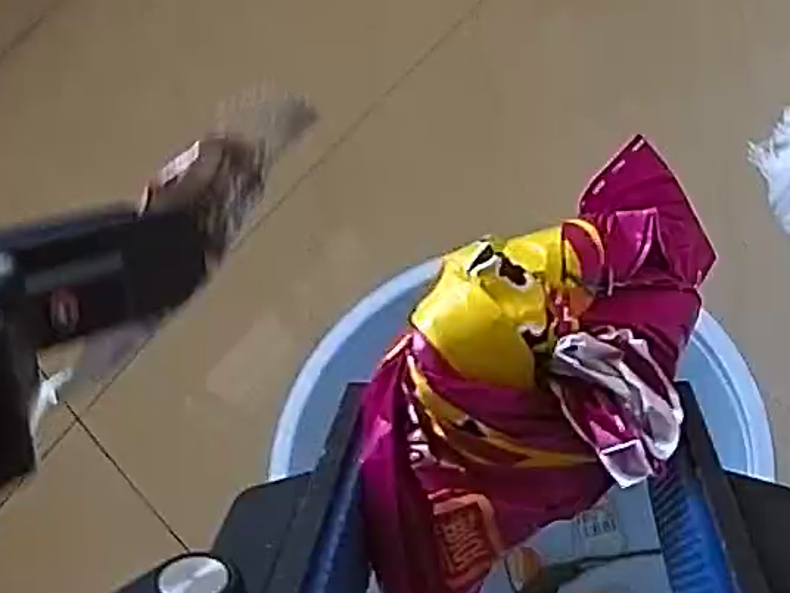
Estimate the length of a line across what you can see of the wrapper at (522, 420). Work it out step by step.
Physical size ≈ 3.1 cm
Endpoints: (411, 316), (600, 494)
Size in pixels = sqrt((600 - 411)^2 + (494 - 316)^2) = 260 px
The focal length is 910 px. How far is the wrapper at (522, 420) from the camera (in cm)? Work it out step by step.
Distance = focal length * physical size / size in pixels = 910 * 3.1 / 260 = 10.8 cm
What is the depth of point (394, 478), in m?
0.10
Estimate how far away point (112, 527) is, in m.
0.69
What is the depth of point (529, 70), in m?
0.88
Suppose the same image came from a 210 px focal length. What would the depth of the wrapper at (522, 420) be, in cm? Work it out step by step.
Distance = focal length * physical size / size in pixels = 210 * 3.1 / 260 = 2.5 cm
